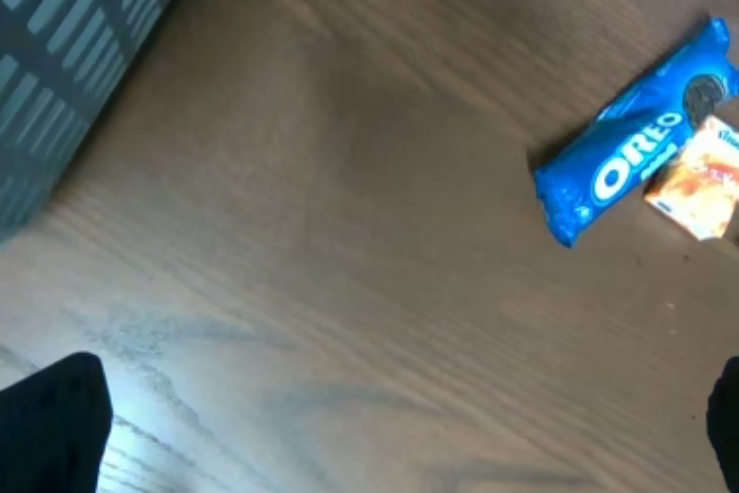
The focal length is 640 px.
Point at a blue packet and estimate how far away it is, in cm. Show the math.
Position in the image: (642, 127)
Endpoints: (615, 102), (666, 160)
Apparent size = sqrt((666 - 615)**2 + (160 - 102)**2) = 77 px
Actual size ~ 5.4 cm
Depth = focal length * actual size / apparent size = 640 * 5.4 / 77 = 44.9 cm
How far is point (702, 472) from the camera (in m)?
0.431
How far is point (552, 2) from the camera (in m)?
0.448
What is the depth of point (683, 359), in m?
0.438
